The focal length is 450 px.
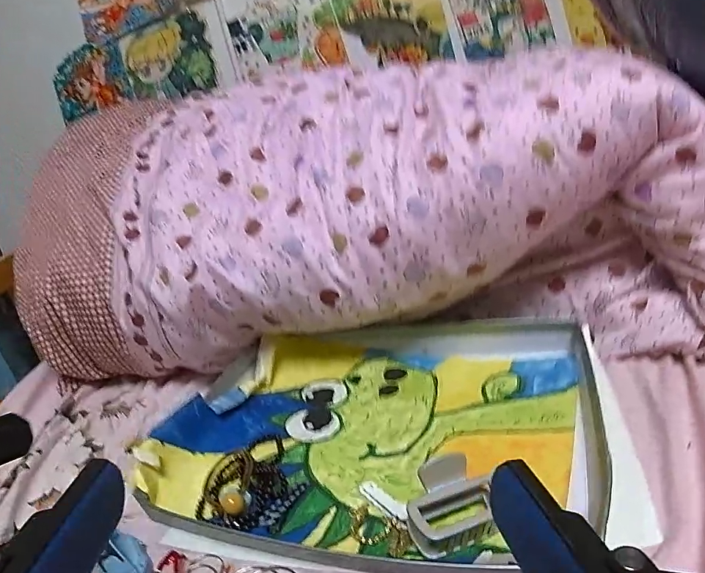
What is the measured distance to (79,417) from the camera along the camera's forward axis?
48.7cm

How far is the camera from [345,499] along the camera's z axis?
309mm

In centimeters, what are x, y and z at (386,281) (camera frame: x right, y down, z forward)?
(2.9, -0.5, 39.2)

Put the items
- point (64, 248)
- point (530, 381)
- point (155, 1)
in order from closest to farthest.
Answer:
1. point (530, 381)
2. point (64, 248)
3. point (155, 1)

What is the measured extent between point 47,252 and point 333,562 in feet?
1.714

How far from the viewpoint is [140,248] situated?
0.458 m

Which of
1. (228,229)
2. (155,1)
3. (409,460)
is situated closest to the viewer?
(409,460)

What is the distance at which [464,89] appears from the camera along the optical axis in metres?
0.424

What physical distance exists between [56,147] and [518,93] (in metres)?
0.693

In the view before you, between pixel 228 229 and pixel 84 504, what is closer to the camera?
pixel 84 504

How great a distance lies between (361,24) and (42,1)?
37.77 inches

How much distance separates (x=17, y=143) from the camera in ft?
3.569

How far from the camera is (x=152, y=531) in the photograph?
1.003 feet

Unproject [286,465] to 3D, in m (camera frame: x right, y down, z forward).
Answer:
(-0.054, 0.150, 0.355)

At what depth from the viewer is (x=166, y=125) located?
0.559 metres

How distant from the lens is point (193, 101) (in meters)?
0.607

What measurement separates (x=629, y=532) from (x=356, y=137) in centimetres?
40.7

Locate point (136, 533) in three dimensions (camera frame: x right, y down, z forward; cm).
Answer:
(-17.8, 20.3, 30.3)

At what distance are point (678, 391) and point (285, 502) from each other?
1.105ft

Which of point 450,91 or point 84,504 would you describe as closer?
point 84,504

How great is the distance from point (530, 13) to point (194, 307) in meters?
1.082

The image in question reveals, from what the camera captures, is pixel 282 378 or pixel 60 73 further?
pixel 60 73

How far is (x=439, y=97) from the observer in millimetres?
428
